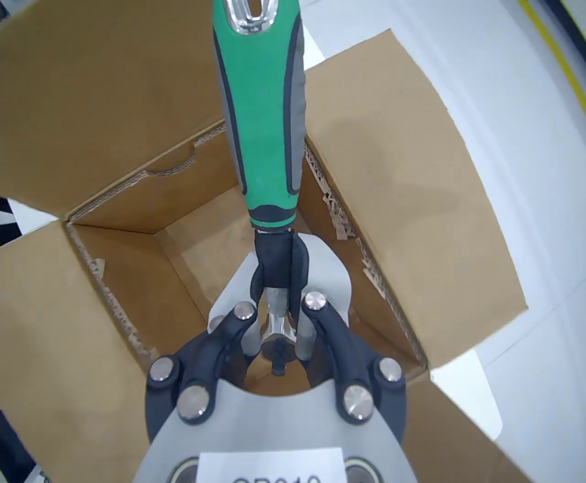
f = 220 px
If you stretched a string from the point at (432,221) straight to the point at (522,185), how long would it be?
roughly 57.8 inches
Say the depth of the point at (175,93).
roughly 6.1 inches
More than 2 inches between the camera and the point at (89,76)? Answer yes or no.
yes
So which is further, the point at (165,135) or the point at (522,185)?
the point at (522,185)
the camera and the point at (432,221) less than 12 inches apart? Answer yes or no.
yes
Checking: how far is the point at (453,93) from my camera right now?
roughly 42.0 inches
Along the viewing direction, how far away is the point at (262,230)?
roughly 4.1 inches
